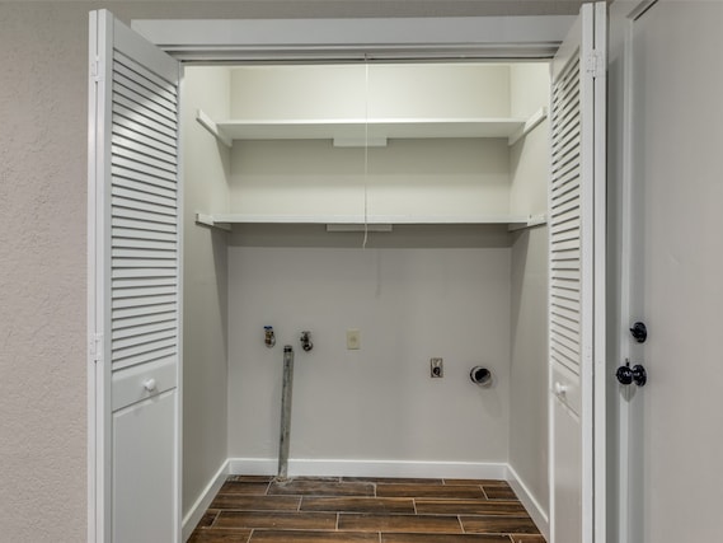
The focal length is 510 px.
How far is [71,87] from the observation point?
1.80 meters

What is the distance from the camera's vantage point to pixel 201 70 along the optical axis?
96.8 inches

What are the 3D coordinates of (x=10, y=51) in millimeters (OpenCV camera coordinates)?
(-1264, -792, 1803)

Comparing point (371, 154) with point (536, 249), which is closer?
point (536, 249)

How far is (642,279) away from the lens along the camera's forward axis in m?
1.50

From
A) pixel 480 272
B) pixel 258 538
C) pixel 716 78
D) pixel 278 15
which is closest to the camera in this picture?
pixel 716 78

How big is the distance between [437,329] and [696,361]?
68.1 inches

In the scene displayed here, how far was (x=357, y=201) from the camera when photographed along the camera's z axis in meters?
2.96

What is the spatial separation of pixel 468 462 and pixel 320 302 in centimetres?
127

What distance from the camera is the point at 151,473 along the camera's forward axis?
1722 millimetres

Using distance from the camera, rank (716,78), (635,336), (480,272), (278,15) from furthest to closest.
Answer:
(480,272)
(278,15)
(635,336)
(716,78)

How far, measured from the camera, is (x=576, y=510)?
1.51m

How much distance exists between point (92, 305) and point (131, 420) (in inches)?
16.3

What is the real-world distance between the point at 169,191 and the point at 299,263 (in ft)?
4.04

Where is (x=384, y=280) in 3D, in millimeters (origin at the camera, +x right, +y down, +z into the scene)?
(133, 52, 2959)

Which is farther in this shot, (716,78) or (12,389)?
(12,389)

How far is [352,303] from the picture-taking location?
297 cm

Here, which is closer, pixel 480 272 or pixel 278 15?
pixel 278 15

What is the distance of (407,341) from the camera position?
296 cm

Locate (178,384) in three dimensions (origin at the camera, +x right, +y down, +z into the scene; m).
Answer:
(-0.69, 0.42, 1.88)

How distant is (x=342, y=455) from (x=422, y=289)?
43.0 inches

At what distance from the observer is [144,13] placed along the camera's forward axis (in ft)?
5.97

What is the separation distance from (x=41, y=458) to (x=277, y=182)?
179cm
